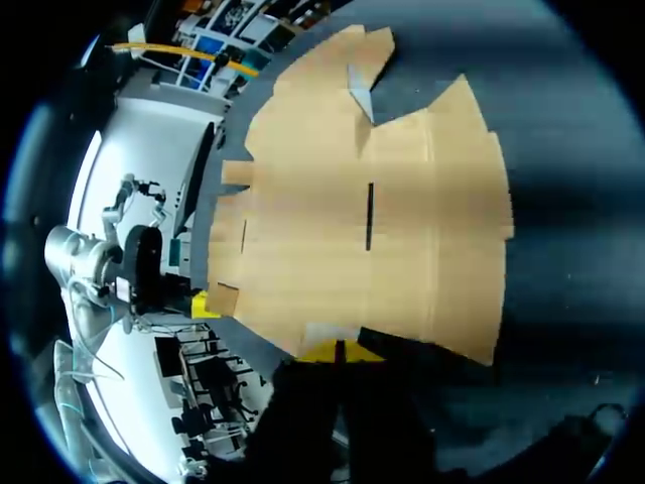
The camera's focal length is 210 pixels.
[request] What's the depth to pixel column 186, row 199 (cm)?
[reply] 100.1 cm
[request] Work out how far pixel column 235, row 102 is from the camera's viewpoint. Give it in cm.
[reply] 50.9 cm
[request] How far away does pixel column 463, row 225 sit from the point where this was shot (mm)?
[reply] 90 mm
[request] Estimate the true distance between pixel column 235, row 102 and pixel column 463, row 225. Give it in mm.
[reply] 783 mm
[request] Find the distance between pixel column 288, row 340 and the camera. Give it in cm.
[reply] 17.5 cm
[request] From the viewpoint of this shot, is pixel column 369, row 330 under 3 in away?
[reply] no
